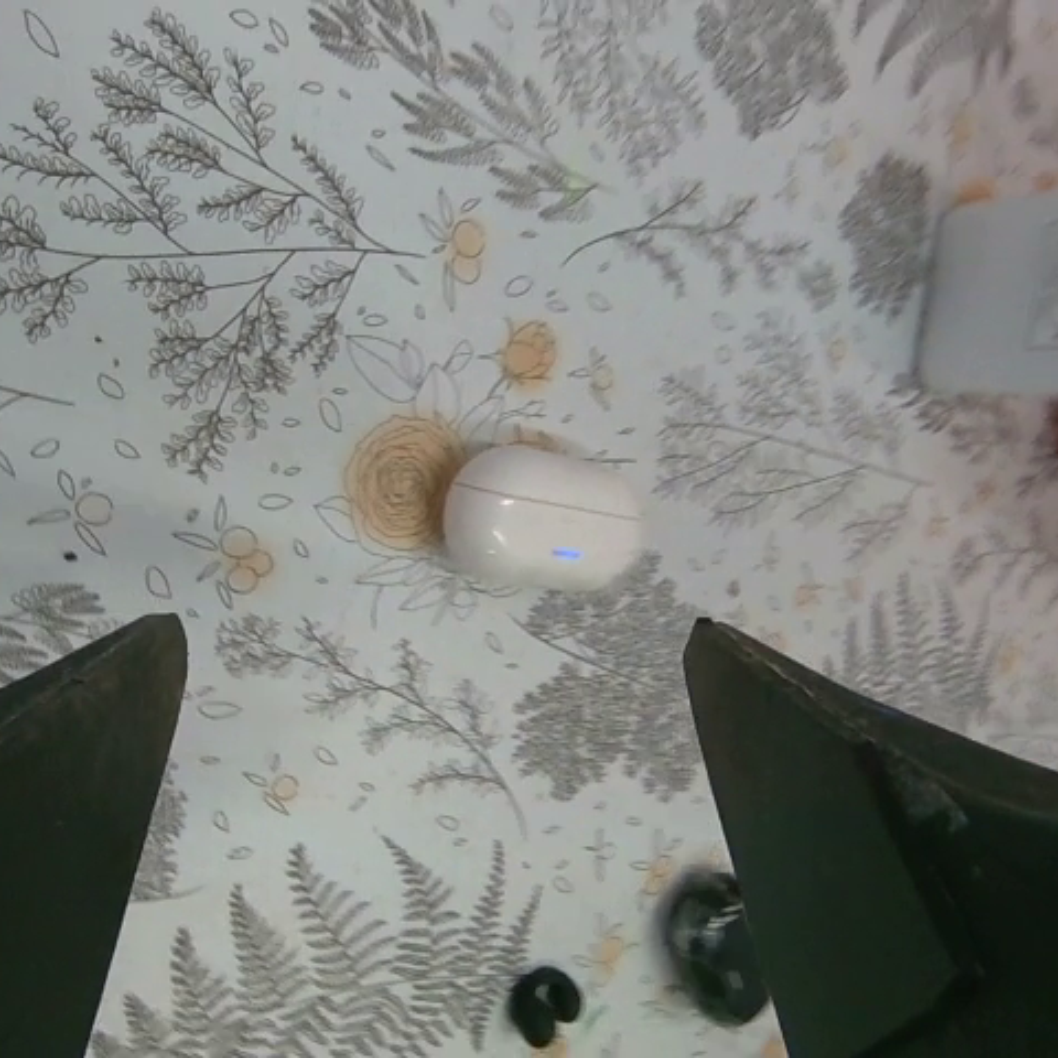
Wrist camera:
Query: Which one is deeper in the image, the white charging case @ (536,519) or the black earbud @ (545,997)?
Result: black earbud
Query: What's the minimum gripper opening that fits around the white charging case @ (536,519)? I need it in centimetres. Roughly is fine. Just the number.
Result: 4
